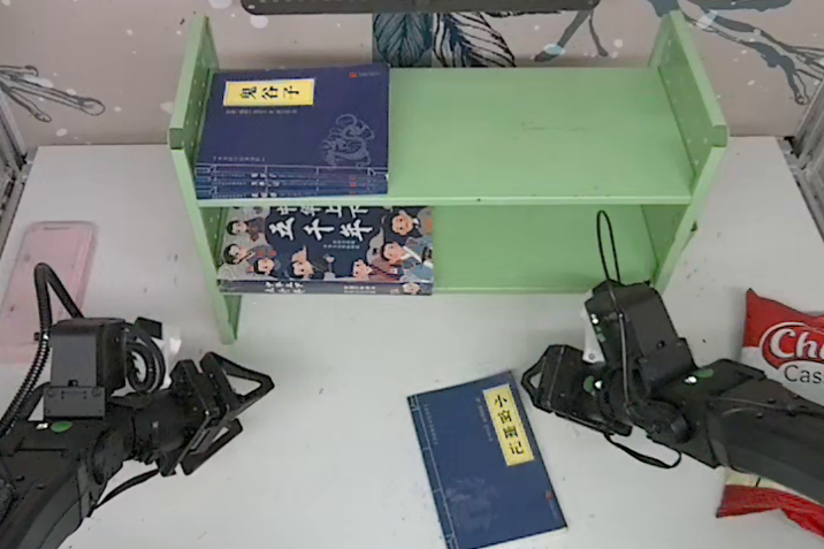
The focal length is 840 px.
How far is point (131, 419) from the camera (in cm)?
72.2
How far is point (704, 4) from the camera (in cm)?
109.4
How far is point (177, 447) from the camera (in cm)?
76.1
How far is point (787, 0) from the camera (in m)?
1.08
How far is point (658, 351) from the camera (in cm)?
70.8
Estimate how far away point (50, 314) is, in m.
0.69
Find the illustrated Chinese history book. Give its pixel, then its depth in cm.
(264, 249), 92.3 cm
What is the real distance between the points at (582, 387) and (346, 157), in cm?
31.5
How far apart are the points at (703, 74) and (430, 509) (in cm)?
52.0
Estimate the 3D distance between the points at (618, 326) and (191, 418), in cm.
38.8
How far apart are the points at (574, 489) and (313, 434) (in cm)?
29.1
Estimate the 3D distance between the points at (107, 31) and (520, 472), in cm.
75.9
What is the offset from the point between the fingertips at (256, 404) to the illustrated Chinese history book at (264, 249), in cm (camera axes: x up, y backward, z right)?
15.5, -7.2, -0.1
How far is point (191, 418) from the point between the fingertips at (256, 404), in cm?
10.5
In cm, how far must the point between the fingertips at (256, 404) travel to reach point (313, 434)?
11.9
